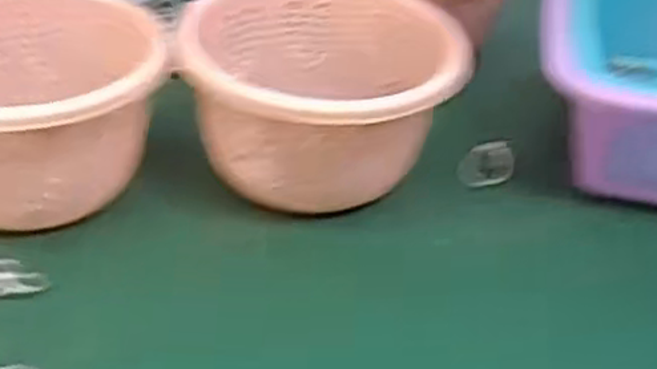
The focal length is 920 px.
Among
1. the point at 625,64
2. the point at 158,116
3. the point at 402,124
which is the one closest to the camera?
the point at 402,124

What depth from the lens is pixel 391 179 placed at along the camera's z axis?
0.512 m

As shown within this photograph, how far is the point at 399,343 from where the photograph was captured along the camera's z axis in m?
0.450

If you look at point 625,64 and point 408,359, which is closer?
point 408,359

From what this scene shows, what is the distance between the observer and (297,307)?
44.7 cm

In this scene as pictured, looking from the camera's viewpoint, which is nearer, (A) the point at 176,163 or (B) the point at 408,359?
(B) the point at 408,359

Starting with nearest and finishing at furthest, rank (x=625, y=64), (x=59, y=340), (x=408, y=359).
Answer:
(x=59, y=340), (x=408, y=359), (x=625, y=64)

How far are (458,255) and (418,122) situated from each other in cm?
7.6

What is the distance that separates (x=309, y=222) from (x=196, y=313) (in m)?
0.089

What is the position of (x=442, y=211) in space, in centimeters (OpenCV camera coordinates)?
(6.2, 1.5, 50.9)

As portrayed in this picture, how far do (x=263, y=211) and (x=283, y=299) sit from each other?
0.213 ft

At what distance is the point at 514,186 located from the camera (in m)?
0.536

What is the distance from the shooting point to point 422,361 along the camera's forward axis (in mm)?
451

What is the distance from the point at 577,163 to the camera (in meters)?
0.535

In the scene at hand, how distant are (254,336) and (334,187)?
103mm

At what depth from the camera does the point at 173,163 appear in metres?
0.522

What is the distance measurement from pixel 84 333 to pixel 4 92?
18.7 cm

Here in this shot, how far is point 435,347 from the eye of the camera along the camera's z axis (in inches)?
17.98

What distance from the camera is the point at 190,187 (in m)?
0.508

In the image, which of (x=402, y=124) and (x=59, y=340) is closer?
(x=59, y=340)

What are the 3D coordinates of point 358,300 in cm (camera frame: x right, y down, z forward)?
(1.5, 5.8, 45.7)

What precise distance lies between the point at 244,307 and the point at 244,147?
0.311ft

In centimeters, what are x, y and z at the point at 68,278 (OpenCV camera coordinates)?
(-12.5, 4.5, 43.8)
